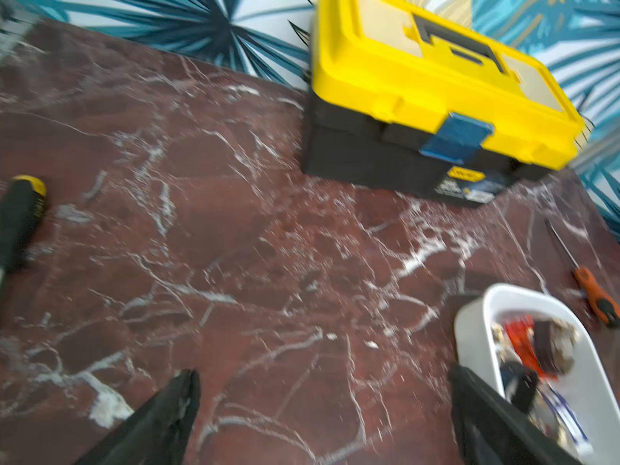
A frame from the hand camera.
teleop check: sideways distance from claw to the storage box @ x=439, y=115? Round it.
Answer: right by 13 centimetres
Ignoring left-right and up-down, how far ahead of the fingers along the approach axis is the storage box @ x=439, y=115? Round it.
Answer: 24 centimetres
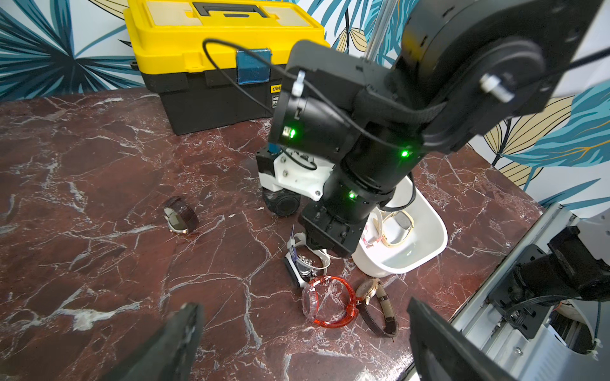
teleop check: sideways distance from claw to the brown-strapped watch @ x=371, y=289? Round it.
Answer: right by 9 centimetres
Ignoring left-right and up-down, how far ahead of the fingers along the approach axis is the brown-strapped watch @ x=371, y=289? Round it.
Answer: 15 centimetres
